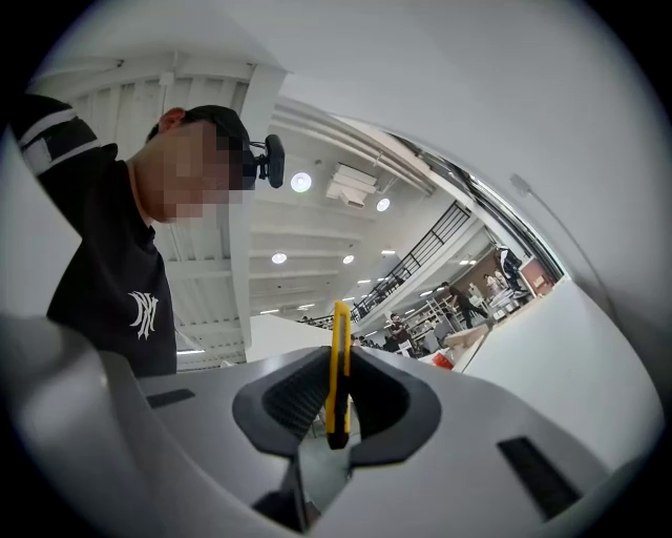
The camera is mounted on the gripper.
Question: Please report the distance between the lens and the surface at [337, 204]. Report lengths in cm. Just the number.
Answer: 439

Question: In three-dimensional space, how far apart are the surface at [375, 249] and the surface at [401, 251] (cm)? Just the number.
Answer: 102

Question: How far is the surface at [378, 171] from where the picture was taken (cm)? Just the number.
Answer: 401

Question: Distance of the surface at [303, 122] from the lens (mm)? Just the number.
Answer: 2304

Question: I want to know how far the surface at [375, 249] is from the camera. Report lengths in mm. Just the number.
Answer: 6103

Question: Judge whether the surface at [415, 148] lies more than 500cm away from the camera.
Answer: nope

